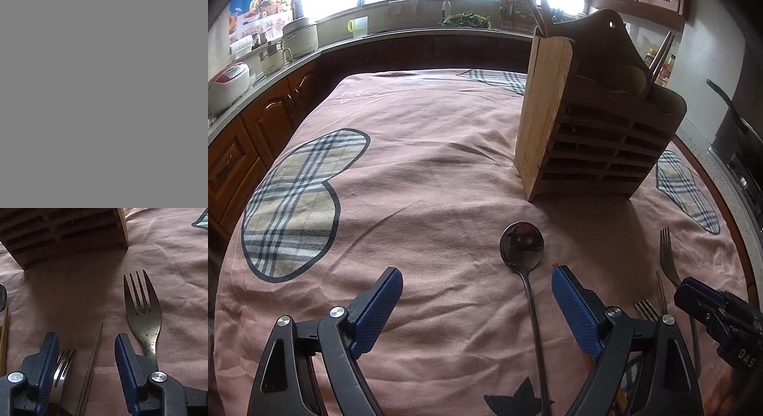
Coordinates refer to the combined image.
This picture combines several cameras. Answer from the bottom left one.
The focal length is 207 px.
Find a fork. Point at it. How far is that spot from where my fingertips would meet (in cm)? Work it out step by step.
Where the fingertips would meet: pixel (86, 341), depth ≈ 12.9 cm
Fork: pixel (142, 313), depth ≈ 16.2 cm
Forward = object depth - fingertip depth = 16.2 - 12.9 = 3.3 cm
Right of the fingertips ≈ 4.6 cm
Down from the fingertips ≈ -1.3 cm
Total distance = √(forward² + right² + down²) = √(3.3² + 4.6² + (-1.3)²) = 5.8 cm
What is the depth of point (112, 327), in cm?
16.5
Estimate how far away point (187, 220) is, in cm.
21.6
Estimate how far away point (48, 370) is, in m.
0.091
